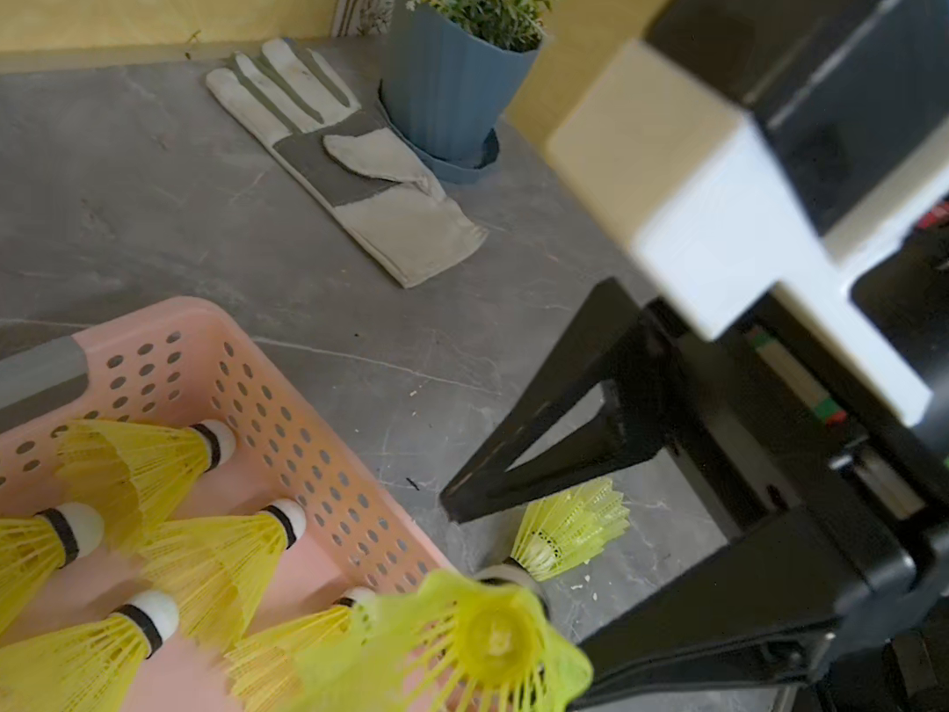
longest extent of the glove: 25.7 cm
more distant: the glove or the yellow-green shuttlecock near <129, 468>: the glove
